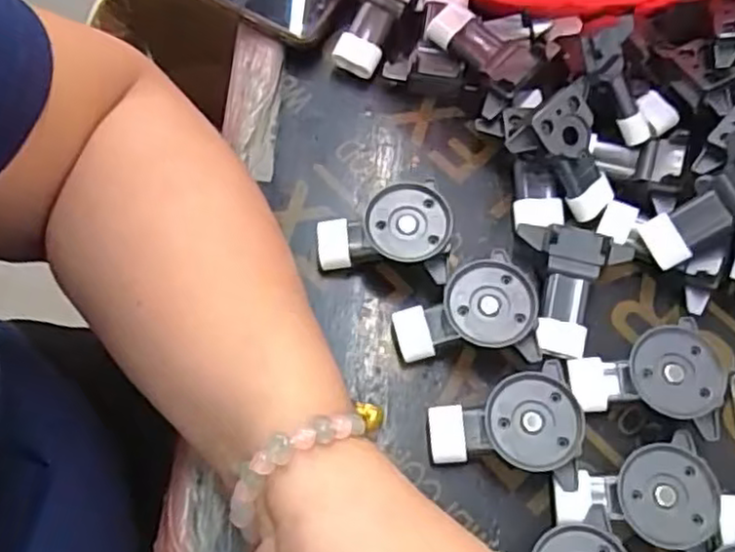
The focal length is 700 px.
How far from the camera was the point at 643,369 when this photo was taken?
32.3 centimetres

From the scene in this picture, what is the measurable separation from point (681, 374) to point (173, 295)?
230mm

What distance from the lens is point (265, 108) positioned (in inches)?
15.83

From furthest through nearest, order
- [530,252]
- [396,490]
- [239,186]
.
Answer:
1. [530,252]
2. [239,186]
3. [396,490]

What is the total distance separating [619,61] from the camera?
36.2 cm

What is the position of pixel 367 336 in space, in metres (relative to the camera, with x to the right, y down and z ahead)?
(0.001, 0.031, 0.353)

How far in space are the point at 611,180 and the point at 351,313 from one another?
15.9 centimetres

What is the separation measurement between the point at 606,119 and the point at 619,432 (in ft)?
0.58

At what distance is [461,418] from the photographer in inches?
12.83

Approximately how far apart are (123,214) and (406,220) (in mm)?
132

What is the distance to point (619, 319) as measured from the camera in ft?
1.18

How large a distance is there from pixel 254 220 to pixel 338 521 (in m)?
0.15

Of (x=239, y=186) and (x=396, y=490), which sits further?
(x=239, y=186)

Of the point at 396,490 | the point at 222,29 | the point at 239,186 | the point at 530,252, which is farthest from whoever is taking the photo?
the point at 222,29

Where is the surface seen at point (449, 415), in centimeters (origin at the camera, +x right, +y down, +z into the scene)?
(3.9, 6.6, 32.6)

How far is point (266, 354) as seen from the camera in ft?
0.88

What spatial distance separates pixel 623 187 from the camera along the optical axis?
0.38 meters

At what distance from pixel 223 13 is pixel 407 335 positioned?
474 millimetres

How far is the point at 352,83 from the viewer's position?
42.1 cm

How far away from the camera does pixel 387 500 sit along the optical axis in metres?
0.23

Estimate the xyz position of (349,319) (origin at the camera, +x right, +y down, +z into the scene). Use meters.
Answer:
(-0.009, 0.023, 0.357)
